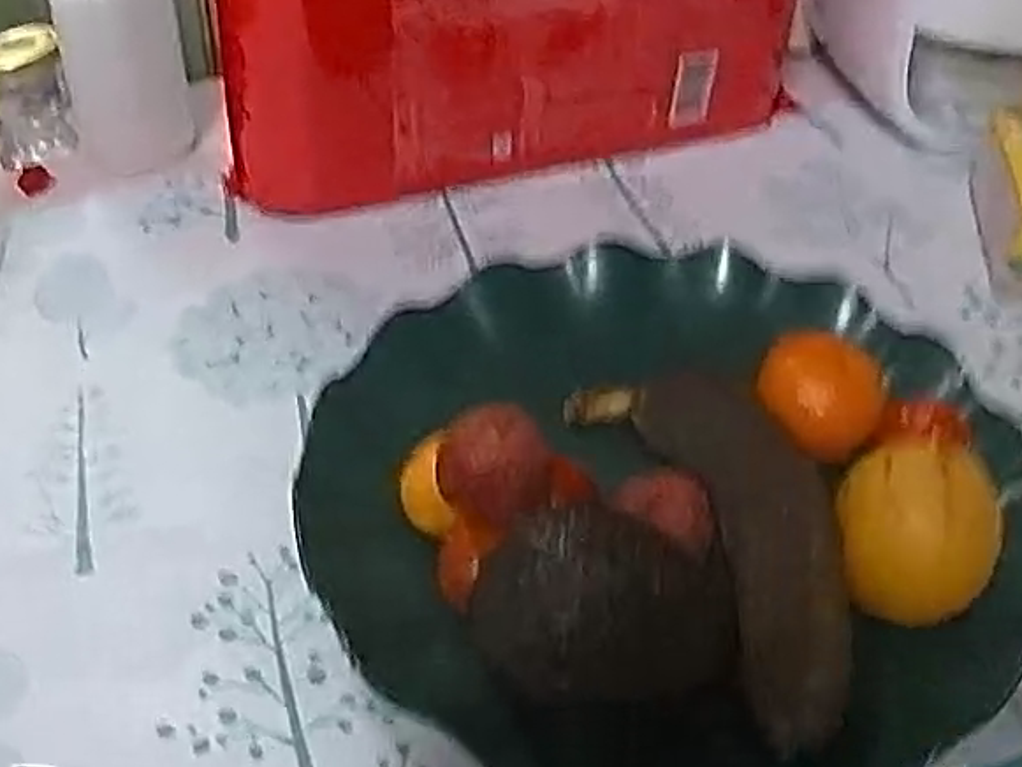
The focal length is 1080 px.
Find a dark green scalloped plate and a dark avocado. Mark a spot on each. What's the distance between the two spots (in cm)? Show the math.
Dark green scalloped plate: pixel (528, 336), depth ~ 39.7 cm
Dark avocado: pixel (595, 606), depth ~ 26.0 cm
Offset across the image ~ 8.5 cm
Depth offset = 39.7 - 26.0 = 13.7 cm
Total distance = sqrt(offset across the image**2 + depth offset**2) = sqrt(8.5**2 + 13.7**2) = 16.1 cm
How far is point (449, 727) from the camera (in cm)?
26.7
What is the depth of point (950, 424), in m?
0.324
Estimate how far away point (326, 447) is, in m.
0.341
